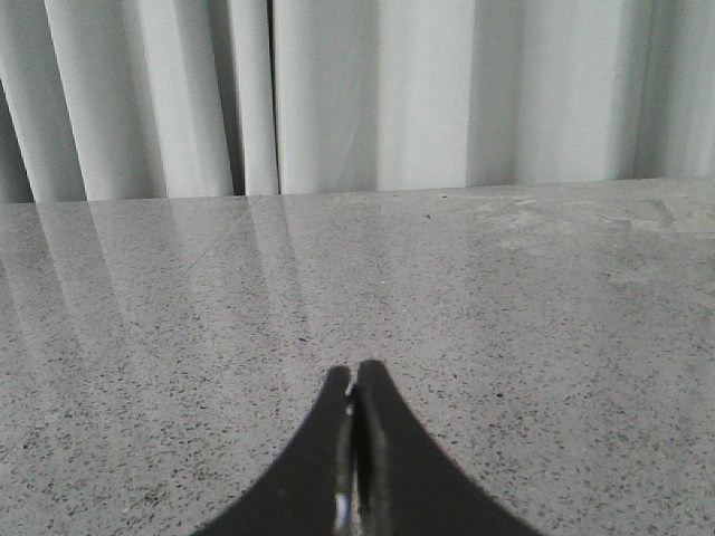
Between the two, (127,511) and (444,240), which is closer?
(127,511)

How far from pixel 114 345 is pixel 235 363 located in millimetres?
89

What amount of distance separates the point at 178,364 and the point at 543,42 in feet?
1.685

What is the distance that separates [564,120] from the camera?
24.90 inches

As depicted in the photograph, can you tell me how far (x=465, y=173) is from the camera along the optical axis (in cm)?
65.2

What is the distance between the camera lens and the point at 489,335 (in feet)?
1.101

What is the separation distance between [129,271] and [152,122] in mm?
288

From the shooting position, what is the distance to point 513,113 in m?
0.644

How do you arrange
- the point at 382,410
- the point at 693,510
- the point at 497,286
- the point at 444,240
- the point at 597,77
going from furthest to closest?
1. the point at 597,77
2. the point at 444,240
3. the point at 497,286
4. the point at 693,510
5. the point at 382,410

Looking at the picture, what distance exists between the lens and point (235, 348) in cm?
34.1

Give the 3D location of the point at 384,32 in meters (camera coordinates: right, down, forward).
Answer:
(0.034, -0.247, 0.615)

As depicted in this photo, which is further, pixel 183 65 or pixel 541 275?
pixel 183 65

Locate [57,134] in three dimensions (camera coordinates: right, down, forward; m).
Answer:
(-0.386, -0.157, 0.722)

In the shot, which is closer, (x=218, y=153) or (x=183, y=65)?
(x=183, y=65)

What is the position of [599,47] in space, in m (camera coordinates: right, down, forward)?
(0.263, -0.222, 0.594)

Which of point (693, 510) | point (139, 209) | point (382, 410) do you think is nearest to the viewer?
point (382, 410)

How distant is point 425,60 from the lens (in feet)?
2.015

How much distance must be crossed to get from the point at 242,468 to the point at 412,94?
492 mm

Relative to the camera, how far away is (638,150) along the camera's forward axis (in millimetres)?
659

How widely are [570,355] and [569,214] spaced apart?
264 mm

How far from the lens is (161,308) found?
15.90 inches

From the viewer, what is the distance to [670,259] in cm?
42.2

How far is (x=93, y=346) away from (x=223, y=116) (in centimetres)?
40.5
